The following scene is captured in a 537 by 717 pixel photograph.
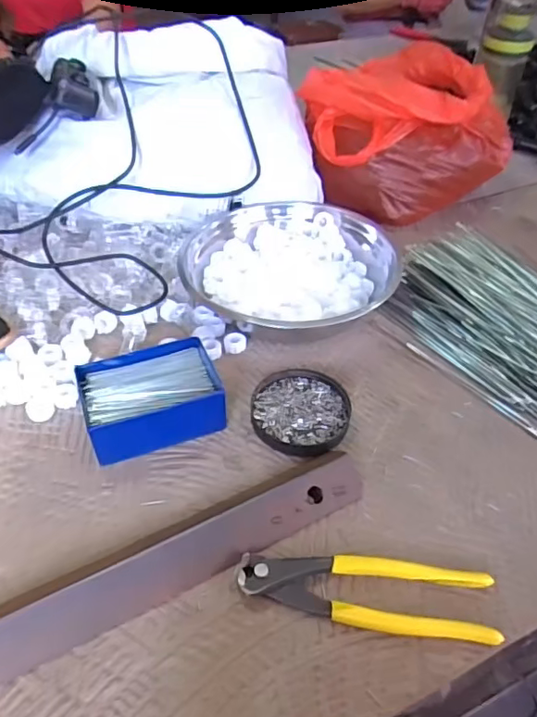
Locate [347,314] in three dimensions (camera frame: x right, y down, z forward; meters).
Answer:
(0.074, -0.041, 0.508)

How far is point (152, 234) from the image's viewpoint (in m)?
0.64

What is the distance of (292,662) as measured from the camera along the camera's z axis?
33.3 centimetres

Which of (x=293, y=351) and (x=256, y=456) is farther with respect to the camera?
(x=293, y=351)

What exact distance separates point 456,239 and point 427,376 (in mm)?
190

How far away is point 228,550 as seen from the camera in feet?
1.22

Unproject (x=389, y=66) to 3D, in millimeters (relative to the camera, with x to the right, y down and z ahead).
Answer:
(186, -449, 834)

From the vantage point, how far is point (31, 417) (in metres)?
0.47

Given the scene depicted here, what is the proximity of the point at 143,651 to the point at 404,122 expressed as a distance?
63.1 cm

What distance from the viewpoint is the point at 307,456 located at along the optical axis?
44.5cm

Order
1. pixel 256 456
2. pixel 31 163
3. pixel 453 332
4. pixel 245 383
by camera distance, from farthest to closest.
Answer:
pixel 31 163, pixel 453 332, pixel 245 383, pixel 256 456

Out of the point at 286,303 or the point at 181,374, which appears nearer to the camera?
the point at 181,374

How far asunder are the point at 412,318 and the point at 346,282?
8.1cm

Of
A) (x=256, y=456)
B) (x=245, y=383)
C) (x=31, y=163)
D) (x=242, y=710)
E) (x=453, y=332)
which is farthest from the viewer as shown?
(x=31, y=163)

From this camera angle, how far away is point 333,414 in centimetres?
47.0

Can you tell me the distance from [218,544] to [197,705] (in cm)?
9.2

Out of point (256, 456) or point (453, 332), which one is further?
point (453, 332)

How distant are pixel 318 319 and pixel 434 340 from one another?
138mm

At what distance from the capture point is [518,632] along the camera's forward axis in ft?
1.13

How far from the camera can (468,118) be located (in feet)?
2.21

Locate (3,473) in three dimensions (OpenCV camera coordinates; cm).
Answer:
(-21.1, 9.2, 43.2)

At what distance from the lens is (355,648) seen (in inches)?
13.32

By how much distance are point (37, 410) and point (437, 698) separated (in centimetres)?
79.7
